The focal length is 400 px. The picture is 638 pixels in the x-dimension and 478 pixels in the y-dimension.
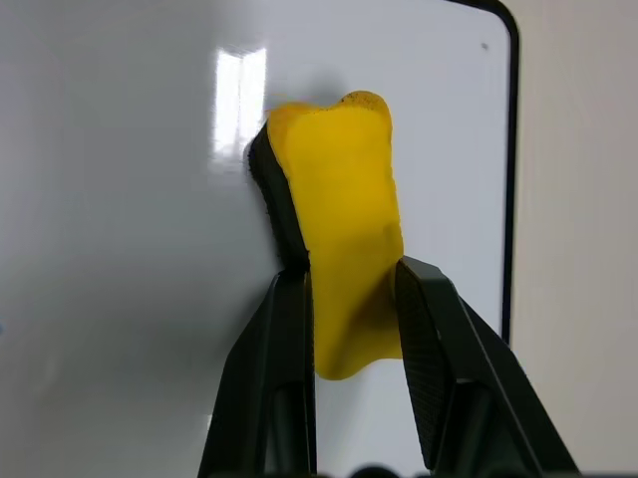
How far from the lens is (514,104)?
132 mm

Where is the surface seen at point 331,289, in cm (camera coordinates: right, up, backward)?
(0.4, -1.2, -9.3)

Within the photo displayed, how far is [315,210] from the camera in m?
0.091

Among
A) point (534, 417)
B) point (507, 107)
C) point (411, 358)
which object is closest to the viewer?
point (534, 417)

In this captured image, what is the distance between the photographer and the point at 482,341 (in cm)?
7.0

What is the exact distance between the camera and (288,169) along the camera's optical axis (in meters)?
0.088

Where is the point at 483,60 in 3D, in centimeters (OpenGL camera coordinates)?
(5.4, 5.7, -12.5)

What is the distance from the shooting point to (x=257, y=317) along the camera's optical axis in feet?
0.245

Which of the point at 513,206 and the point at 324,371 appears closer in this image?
the point at 324,371

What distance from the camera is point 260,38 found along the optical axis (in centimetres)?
9.8

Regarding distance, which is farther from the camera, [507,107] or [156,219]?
[507,107]

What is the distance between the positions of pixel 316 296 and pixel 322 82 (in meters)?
0.057

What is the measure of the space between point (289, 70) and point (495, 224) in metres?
0.086

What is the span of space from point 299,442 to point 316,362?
1.31 inches

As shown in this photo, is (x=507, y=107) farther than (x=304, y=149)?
Yes

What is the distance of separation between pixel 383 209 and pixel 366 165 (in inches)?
0.47

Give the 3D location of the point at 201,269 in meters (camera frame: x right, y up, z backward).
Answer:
(-0.027, -0.007, -0.095)

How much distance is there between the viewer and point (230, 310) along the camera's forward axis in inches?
3.89

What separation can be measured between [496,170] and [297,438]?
0.110m

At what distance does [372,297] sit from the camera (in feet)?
0.318

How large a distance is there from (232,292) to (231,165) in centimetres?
3.2

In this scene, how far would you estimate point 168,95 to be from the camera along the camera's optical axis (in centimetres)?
9.1

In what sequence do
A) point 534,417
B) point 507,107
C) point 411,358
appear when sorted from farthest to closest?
1. point 507,107
2. point 411,358
3. point 534,417
